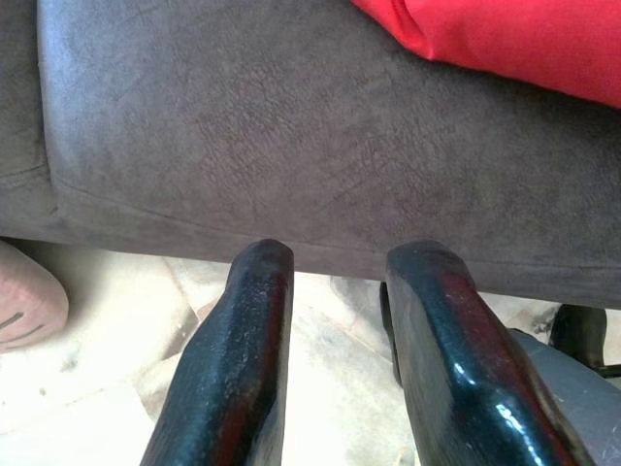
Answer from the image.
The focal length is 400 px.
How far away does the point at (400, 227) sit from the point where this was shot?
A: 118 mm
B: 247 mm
B

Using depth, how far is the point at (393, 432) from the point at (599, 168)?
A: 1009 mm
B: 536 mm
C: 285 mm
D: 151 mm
B

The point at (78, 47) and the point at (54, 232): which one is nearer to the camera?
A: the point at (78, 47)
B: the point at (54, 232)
A

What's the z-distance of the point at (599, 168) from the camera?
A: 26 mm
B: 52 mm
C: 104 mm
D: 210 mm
D

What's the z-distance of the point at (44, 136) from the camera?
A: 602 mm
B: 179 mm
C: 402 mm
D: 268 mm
D

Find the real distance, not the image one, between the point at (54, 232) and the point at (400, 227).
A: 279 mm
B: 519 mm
A

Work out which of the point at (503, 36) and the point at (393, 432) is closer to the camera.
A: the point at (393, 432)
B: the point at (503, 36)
B

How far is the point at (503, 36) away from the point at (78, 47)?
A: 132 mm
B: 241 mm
B

